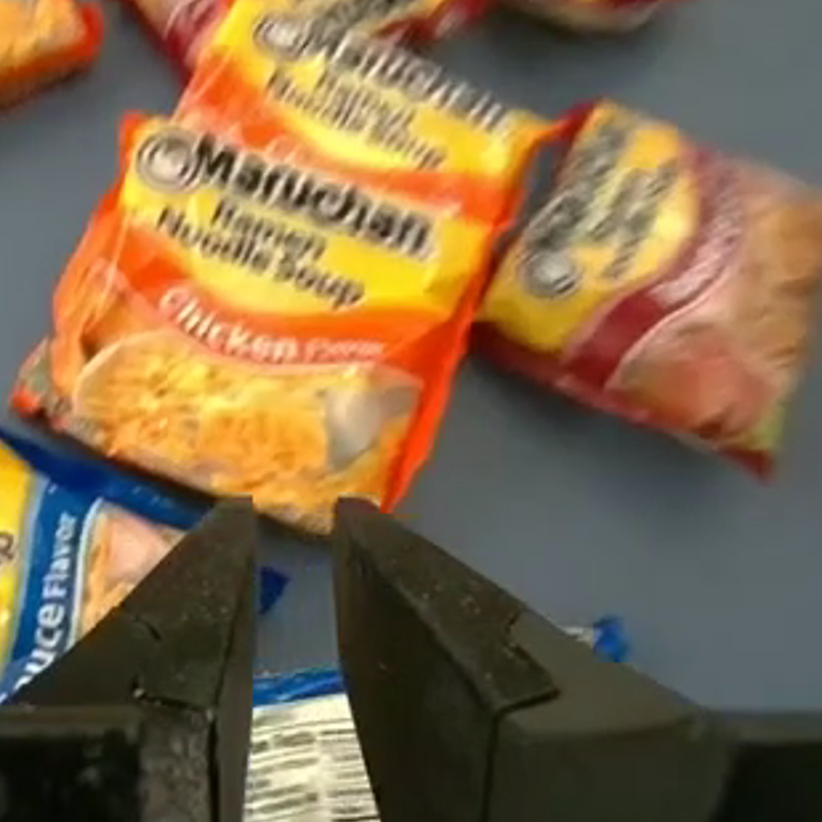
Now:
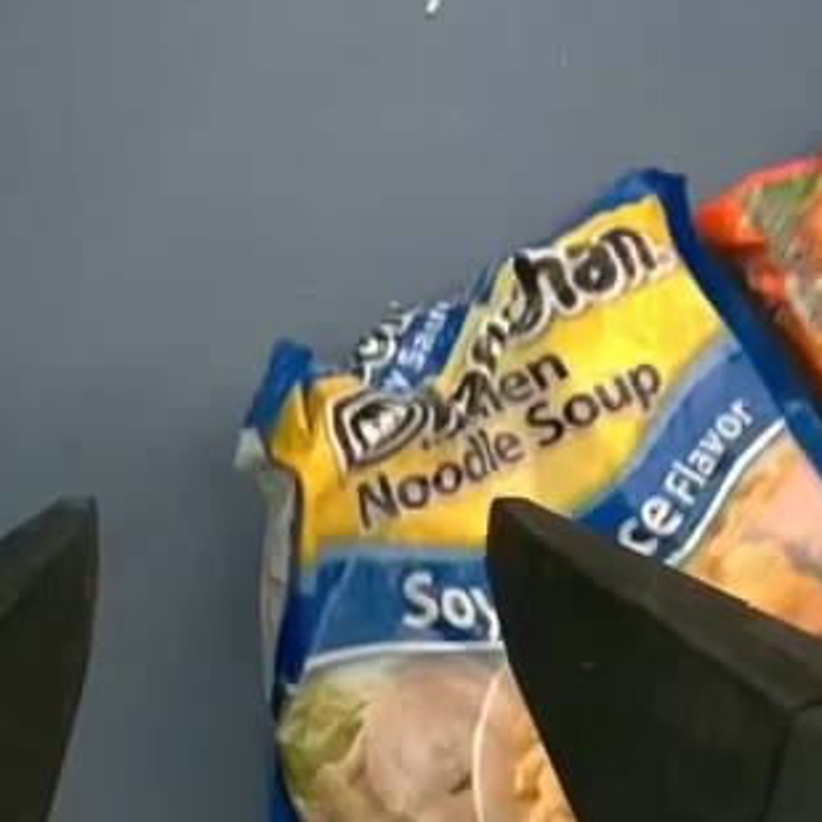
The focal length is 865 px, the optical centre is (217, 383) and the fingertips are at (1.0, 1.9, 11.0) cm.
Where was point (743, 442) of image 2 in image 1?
[77, 535]
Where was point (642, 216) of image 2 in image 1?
out of view
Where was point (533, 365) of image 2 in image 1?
out of view
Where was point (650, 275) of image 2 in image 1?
out of view
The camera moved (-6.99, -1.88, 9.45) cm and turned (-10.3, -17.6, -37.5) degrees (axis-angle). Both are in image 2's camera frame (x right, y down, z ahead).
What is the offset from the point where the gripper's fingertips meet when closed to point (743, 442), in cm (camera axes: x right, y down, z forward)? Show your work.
Same point in image 1: (77, 535)
Lens distortion: small
With the camera's turn undone = (77, 535) rotated by (10.3, 17.6, 37.5) degrees = (314, 357)
Parallax in x = 314 - 743 = -429 px
Pixels from centre = 314 - 217 = 97 px
Depth = (focal length * move right - pixels from centre * move ahead) / parallax = (865 * (-6.99) - 97 * 9.45) / (-429) = (-6046.35 - 916.65) / (-429) = -6963 / (-429) = 16.2 cm
Right of the camera = (x - centre x) * depth / focal length = (743 - 217) * 16.2 / 865 = 9.9 cm
Down from the camera = (y - centre y) * depth / focal length = (442 - 383) * 16.2 / 865 = 1.1 cm
Offset = (right, down, depth) - fingertips = (9.9, 1.1, 16.2) - (1.0, 1.9, 11.0) = (8.9, -0.8, 5.2) cm
Is that point where the fingertips would close? no
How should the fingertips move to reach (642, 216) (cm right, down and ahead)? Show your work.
Same point in image 1: out of view, so can't triangulate
Depth ≈ 17.3 cm
Right of the camera = (x - centre x) * depth / focal length = (642 - 217) * 17.3 / 865 = 8.5 cm
Down from the camera = (y - centre y) * depth / focal length = (216 - 383) * 17.3 / 865 = -3.3 cm
Offset = (right, down, depth) - fingertips = (8.5, -3.3, 17.3) - (1.0, 1.9, 11.0) = (7.5, -5.2, 6.3) cm
Is that point where the fingertips would close? no
